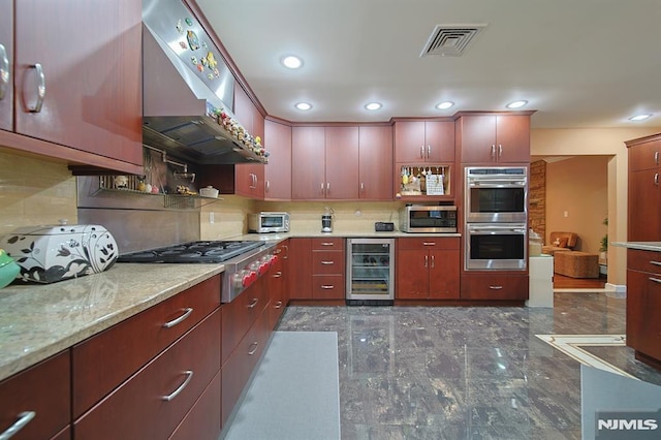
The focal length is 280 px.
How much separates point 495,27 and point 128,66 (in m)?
2.22

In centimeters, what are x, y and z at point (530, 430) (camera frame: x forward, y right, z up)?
(146, 105, -110)

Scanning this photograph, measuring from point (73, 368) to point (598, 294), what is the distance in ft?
18.4

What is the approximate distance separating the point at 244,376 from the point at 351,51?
2394mm

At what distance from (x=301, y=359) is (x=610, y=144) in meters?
5.22

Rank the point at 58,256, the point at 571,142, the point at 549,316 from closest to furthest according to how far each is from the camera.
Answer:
1. the point at 58,256
2. the point at 549,316
3. the point at 571,142

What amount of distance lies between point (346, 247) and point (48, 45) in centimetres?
300

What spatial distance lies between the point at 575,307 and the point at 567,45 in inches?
120

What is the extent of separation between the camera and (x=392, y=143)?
3756mm

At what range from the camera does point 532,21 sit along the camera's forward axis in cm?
184

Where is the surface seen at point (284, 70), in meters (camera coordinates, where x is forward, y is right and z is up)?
(2.43, -0.40, 1.31)

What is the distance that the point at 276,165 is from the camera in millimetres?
3658

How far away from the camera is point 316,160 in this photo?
380cm

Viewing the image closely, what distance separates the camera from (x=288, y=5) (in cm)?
169

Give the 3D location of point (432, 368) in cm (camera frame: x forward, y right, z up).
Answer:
(205, 75, -110)

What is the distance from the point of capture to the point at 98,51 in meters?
0.98

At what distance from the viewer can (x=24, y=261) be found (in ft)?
3.12

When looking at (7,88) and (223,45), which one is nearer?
(7,88)

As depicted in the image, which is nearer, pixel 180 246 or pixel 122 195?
pixel 122 195

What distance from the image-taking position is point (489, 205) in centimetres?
342

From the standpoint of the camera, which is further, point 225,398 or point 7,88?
point 225,398

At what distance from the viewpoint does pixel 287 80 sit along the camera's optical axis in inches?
102

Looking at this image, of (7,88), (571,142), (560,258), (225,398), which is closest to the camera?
(7,88)
